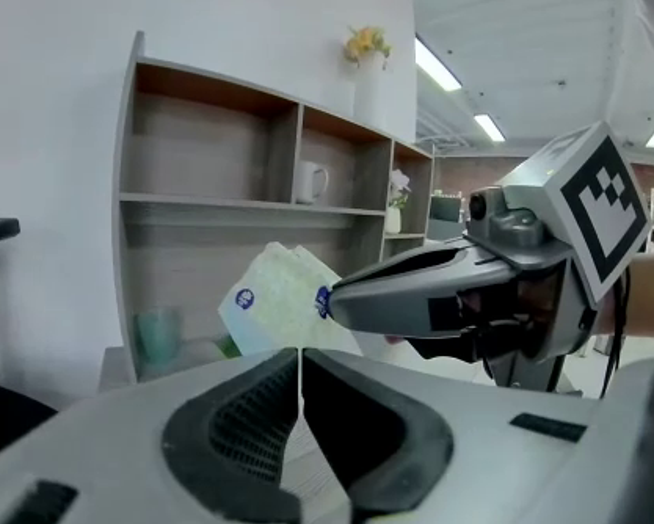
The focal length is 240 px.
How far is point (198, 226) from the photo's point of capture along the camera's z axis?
17.94 inches

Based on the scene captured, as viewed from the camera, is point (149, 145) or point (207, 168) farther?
point (207, 168)

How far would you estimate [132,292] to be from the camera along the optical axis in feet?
1.294

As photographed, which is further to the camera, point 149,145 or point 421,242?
point 421,242

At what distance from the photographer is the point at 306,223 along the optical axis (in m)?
0.635

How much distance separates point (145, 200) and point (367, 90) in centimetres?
61.0

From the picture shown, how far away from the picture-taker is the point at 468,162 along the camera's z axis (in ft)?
15.823

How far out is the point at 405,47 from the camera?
2.477ft

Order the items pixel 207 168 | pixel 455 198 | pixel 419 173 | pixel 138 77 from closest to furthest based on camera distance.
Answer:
pixel 138 77 → pixel 207 168 → pixel 419 173 → pixel 455 198

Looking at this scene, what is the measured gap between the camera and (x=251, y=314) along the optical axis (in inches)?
6.08

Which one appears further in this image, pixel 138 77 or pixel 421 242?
pixel 421 242

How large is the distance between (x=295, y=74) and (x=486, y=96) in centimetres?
375.0

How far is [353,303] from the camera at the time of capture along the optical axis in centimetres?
13.7

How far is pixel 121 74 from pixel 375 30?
63.4cm

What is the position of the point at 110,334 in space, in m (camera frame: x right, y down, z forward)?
(-0.458, 0.174, 0.385)

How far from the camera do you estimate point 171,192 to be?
0.405 meters

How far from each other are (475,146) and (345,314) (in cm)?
608.0

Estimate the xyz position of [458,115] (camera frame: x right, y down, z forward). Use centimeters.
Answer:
(233.8, -243.3, 340.5)

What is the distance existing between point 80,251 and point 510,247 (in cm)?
60.5

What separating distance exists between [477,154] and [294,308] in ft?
19.637

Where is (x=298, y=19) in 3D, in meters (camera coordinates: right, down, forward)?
(-0.058, -0.669, 0.458)

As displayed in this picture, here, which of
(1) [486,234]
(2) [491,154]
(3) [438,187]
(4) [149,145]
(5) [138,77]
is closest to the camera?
(1) [486,234]

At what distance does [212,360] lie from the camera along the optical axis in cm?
45.7
